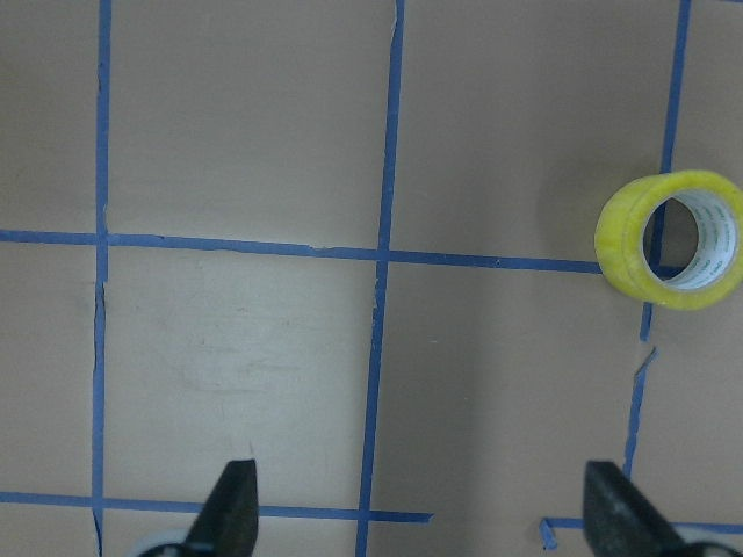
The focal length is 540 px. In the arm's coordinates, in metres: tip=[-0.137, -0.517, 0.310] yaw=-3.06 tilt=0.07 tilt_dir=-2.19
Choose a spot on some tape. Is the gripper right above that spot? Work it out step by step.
Tape: pixel (713, 200)
Where the gripper would land: (376, 323)
Error right in the picture: about 0.271 m
Error up in the picture: about 0.101 m
Picture right, in the arm's axes = (cos(yaw), sin(yaw)) = (cos(-3.06), sin(-3.06)) = (-0.997, -0.082)
Picture up, in the arm's axes = (-sin(yaw), cos(yaw)) = (0.082, -0.997)
Move = error right * picture right + error up * picture up = 0.271 * (-0.997, -0.082) + 0.101 * (0.082, -0.997) = (-0.262, -0.123) m
Target = tip + move = (-0.137, -0.517) + (-0.262, -0.123) = (-0.399, -0.640) m
Distance to move = sqrt((-0.262)^2 + (-0.123)^2) = 0.289 m
Lined up (within 0.02 m)? 0.289 >= 0.02, so no
